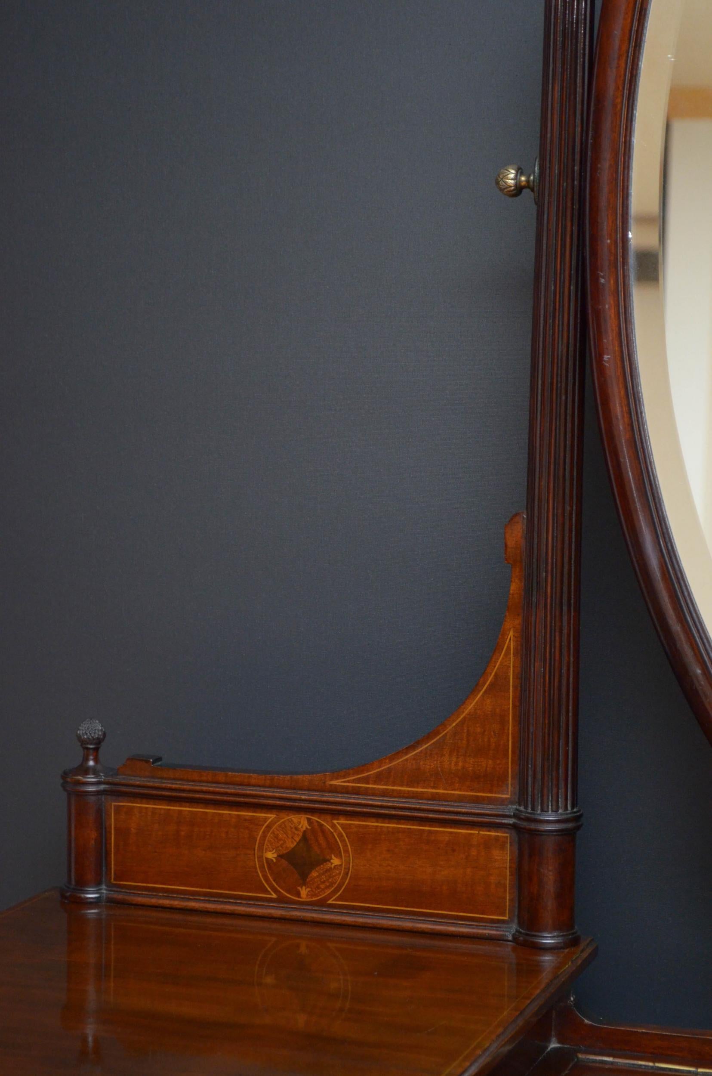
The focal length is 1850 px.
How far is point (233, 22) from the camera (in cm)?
163.2
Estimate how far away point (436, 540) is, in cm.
155.9
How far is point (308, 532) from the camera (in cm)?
159.6
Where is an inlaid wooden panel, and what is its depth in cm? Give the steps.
Position in the image: (313, 861)
Edge pixels: (106, 842), (513, 880)
Size in the image = √((513 − 106)² + (880 − 842)²) = 409 px
Physical size ≈ 30.7 cm
Distance from the camera = focal length × physical size ÷ size in the image = 1850 × 30.7 ÷ 409 = 138.9 cm
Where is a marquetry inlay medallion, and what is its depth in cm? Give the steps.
Position in the image: (306, 858)
Edge pixels: (268, 832), (344, 881)
Size in the image = √((344 − 268)² + (881 − 832)²) = 90 px
Physical size ≈ 6.8 cm
Distance from the camera = focal length × physical size ÷ size in the image = 1850 × 6.8 ÷ 90 = 139.8 cm
